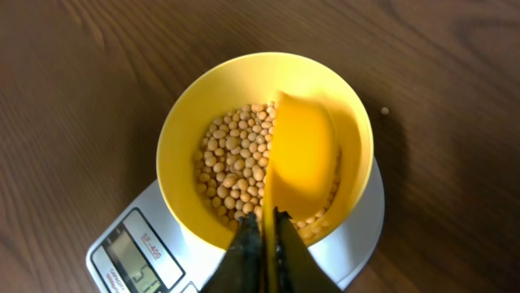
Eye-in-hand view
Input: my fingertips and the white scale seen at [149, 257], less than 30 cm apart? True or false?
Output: true
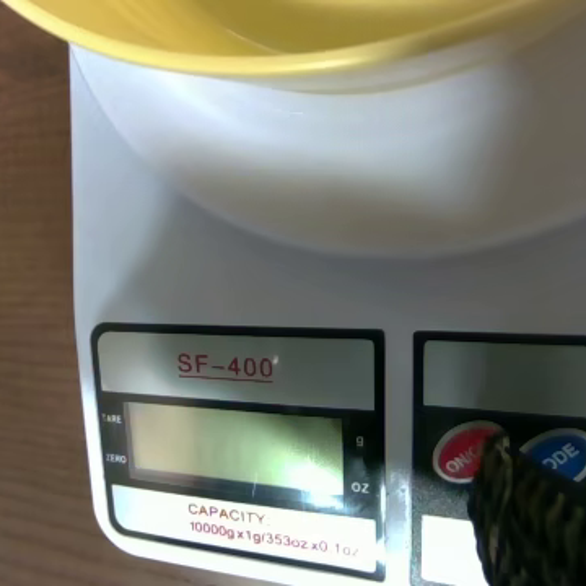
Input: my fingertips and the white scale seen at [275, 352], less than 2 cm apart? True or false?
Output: false
